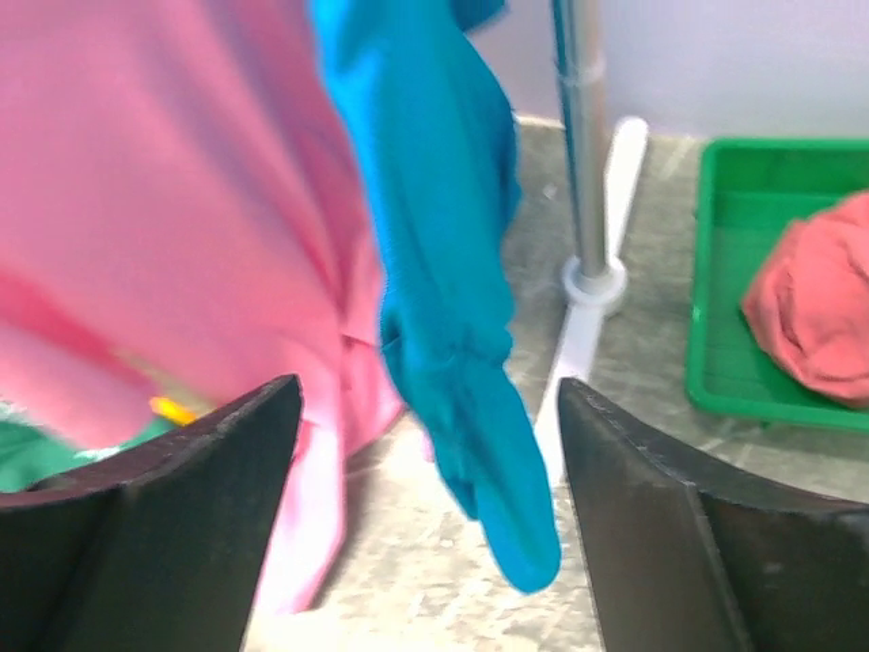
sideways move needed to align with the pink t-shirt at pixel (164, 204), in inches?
7.3 left
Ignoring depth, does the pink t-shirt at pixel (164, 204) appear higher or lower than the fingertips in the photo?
higher
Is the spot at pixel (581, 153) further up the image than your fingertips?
yes
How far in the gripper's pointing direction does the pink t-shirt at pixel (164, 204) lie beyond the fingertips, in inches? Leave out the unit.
8.2
